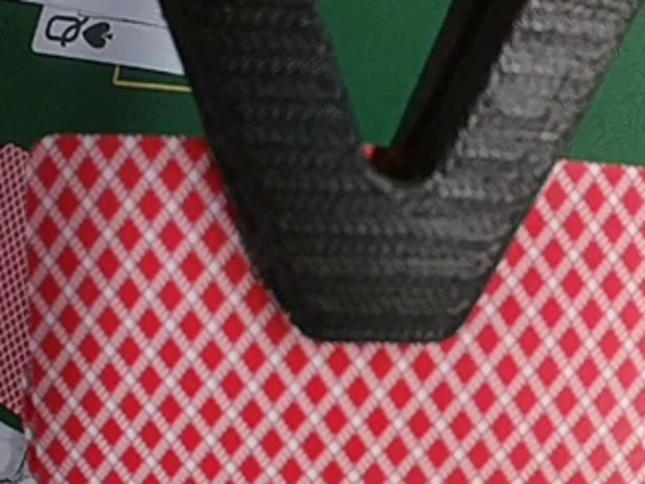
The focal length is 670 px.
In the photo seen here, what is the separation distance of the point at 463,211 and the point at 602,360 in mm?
19

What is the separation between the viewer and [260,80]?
48 millimetres

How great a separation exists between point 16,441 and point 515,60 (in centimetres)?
23.9

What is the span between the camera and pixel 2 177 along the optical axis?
0.229 m

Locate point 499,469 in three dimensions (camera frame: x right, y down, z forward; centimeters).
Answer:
(1.6, 2.0, 5.5)

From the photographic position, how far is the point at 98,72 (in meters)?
0.226

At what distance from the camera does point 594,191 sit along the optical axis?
56 mm

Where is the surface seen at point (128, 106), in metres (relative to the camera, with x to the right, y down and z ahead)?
(-0.068, -0.048, 0.224)

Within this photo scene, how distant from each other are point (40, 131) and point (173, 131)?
52 millimetres

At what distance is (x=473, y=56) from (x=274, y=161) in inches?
0.72

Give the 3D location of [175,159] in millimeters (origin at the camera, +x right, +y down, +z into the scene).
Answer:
(-12, -7, 56)

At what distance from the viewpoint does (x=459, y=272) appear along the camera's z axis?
5.4cm

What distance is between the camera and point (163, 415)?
0.057 meters

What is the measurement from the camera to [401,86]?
0.703ft

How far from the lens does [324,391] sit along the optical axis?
0.056 meters

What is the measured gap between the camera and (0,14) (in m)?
0.231

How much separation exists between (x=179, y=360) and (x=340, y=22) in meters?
0.182

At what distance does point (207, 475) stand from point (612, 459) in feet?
0.121
